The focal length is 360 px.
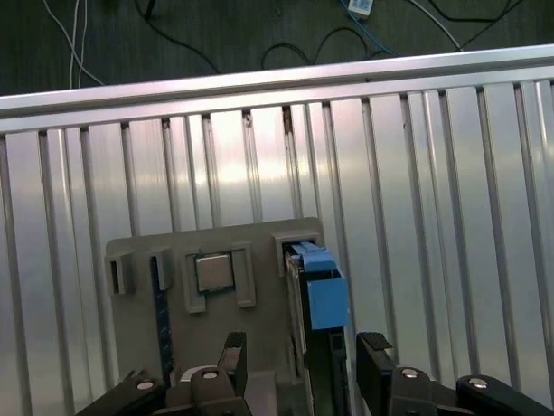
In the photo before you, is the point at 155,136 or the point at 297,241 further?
the point at 155,136

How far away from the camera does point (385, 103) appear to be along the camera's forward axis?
360mm

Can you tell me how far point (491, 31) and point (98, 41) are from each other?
1.36 m

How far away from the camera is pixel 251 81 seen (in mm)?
355

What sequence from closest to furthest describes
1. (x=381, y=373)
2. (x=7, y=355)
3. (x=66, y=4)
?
(x=381, y=373)
(x=7, y=355)
(x=66, y=4)

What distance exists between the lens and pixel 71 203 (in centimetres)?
34.9

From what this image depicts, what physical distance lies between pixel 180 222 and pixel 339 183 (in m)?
0.16

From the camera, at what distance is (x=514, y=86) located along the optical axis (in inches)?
14.52

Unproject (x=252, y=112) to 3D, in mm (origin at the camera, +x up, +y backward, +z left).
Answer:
(94, -356, 24)

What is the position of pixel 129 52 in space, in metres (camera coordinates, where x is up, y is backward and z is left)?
(0.522, -1.195, 0.493)

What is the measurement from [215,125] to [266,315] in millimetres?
191

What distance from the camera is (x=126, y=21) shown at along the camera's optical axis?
1.20 m

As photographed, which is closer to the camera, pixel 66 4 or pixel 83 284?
pixel 83 284

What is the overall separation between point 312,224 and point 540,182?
9.48 inches

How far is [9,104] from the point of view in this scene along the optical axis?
0.35 m

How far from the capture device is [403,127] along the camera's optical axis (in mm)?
359

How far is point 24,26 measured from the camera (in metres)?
1.20

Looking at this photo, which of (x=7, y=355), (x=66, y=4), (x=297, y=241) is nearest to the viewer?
(x=297, y=241)

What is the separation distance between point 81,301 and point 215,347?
0.452ft

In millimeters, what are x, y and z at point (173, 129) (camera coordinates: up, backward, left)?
(77, -353, 101)

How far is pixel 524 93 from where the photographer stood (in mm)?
363

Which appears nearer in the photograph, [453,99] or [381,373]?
[381,373]

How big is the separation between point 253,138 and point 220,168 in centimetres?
4.5
